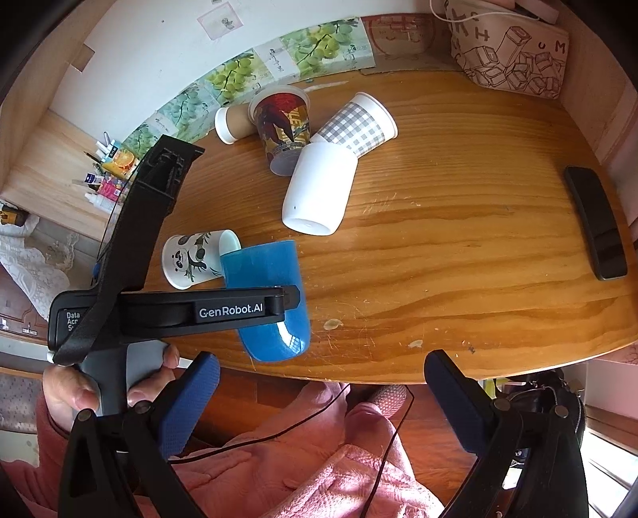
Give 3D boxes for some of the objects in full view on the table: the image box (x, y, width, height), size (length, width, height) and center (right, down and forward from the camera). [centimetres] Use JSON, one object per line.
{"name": "checkered paper cup", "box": [311, 92, 87, 66], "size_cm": [8.2, 5.3, 6.7], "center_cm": [4.5, -13.6, 25.3]}
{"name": "white plastic cup", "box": [282, 142, 76, 93], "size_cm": [9.3, 5.6, 5.6], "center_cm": [0.6, -6.8, 25.2]}

